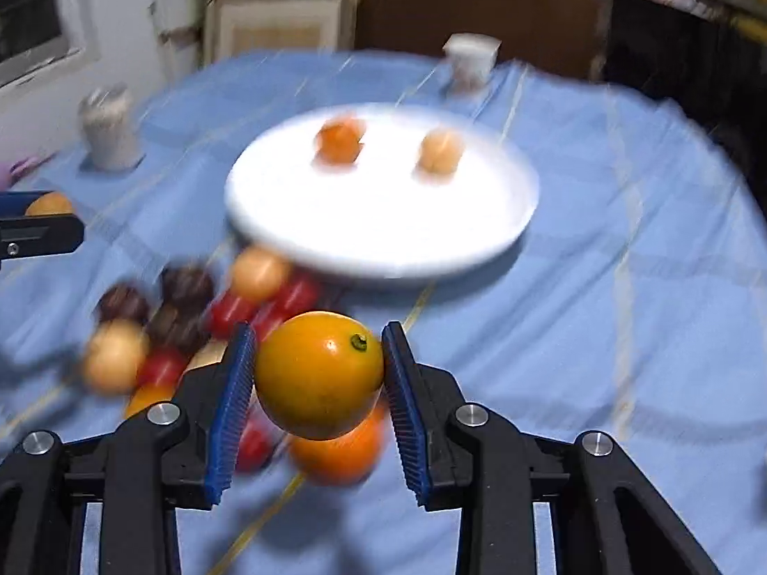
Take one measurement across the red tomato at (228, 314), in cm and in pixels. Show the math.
Actual span ≈ 2.9 cm
Endpoints: (211, 332), (244, 299)
Span in the image = √((244 − 211)² + (332 − 299)²) = 47 px
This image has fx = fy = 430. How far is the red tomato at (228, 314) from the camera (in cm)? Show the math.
Depth = focal length × actual span / span in the image = 430 × 2.9 / 47 = 26.5 cm
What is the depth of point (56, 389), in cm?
22.5
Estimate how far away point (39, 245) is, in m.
0.15
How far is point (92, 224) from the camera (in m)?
0.38
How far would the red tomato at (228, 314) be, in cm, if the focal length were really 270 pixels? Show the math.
Depth = focal length × actual span / span in the image = 270 × 2.9 / 47 = 16.7 cm
